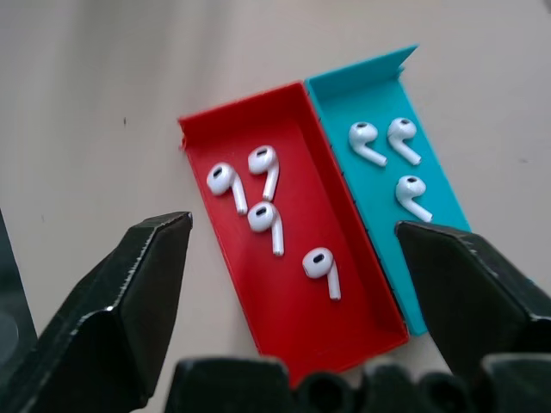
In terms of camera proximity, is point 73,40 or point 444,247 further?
point 73,40

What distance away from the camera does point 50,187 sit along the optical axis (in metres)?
0.196

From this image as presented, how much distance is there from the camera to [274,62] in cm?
22.1

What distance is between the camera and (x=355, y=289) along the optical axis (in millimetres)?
194

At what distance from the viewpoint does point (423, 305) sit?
0.087 metres

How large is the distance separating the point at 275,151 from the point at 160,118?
7.4 cm

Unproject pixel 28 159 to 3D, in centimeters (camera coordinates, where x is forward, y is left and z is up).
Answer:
(19.8, 14.3, 2.7)

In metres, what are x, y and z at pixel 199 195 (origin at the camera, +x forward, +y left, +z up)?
(0.201, 0.043, 0.006)

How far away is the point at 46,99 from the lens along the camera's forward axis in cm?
20.6

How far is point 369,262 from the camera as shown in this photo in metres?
0.181

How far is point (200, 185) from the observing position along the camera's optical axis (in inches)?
7.88

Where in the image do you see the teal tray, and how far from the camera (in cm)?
(430, 194), 21.0 cm

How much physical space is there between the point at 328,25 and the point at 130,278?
0.735 ft

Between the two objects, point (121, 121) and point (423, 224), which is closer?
point (423, 224)

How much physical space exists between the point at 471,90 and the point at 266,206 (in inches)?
6.33

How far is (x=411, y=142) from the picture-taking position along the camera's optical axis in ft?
0.709

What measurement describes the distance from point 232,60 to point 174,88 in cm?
4.1

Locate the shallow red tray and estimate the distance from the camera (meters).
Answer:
(257, 283), 0.192 meters
